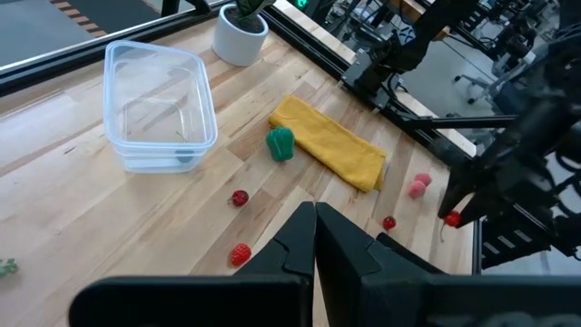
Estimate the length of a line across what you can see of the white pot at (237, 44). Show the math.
Actual size ≈ 9.0 cm
Opposite edges: (216, 28), (262, 45)
Apparent size = √((262 − 216)² + (45 − 28)²) = 49 px
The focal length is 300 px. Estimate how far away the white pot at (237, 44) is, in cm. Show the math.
Depth = focal length × actual size ÷ apparent size = 300 × 9.0 ÷ 49 = 55.1 cm
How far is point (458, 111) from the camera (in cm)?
285.1
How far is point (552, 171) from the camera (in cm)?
36.7
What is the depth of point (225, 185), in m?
0.427
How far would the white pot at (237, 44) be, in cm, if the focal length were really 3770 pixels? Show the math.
Depth = focal length × actual size ÷ apparent size = 3770 × 9.0 ÷ 49 = 692.4 cm
